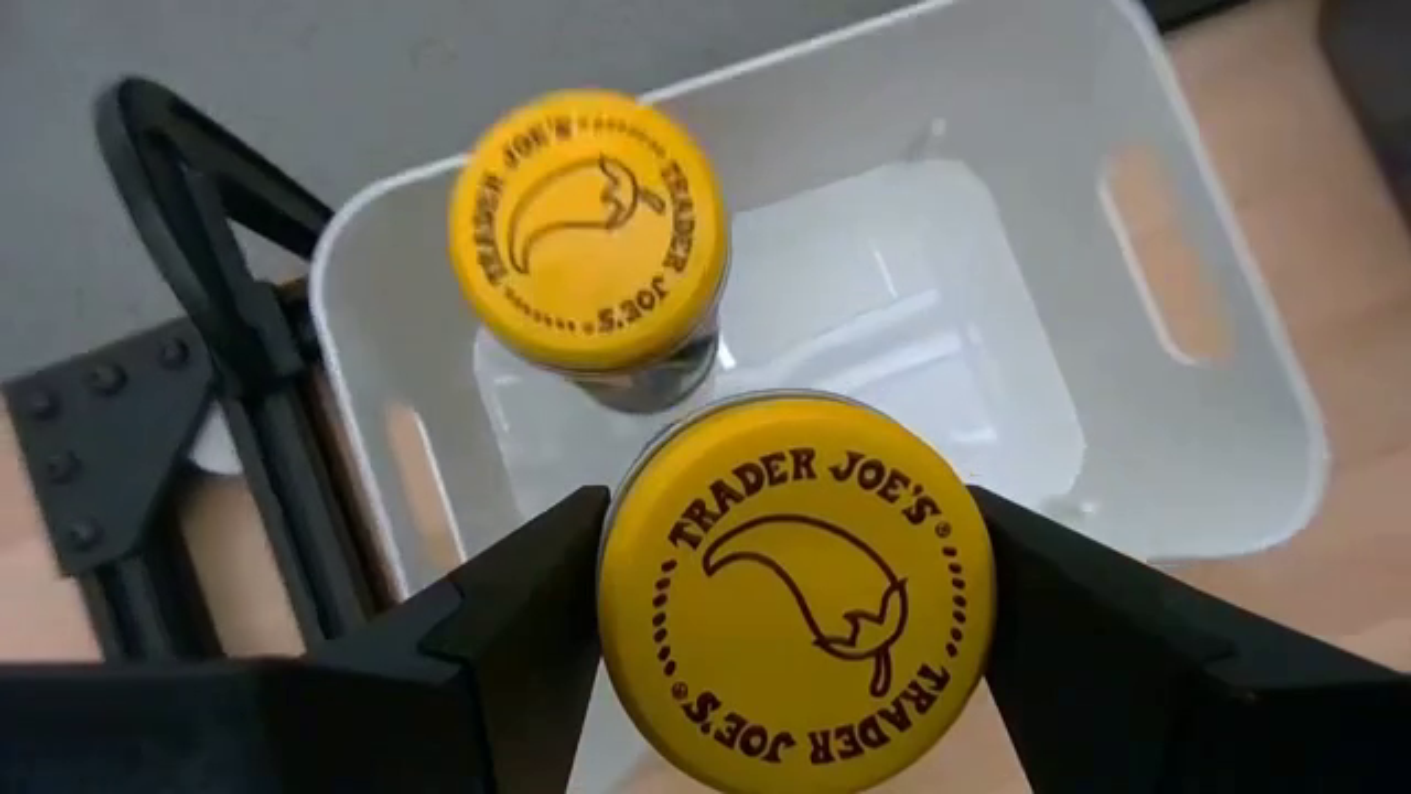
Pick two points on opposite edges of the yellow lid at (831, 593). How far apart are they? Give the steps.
Real span ≈ 4.5 cm
Opposite edges: (600, 593), (993, 593)
Apparent span = 993 - 600 = 393 px
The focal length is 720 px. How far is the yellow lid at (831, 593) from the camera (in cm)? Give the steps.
Distance = focal length · real span / apparent span = 720 · 4.5 / 393 = 8.2 cm
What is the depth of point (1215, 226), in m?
0.156
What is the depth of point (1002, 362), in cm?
23.2
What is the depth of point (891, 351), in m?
0.232
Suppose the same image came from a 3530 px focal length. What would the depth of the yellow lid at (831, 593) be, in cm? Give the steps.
Distance = focal length · real span / apparent span = 3530 · 4.5 / 393 = 40.4 cm
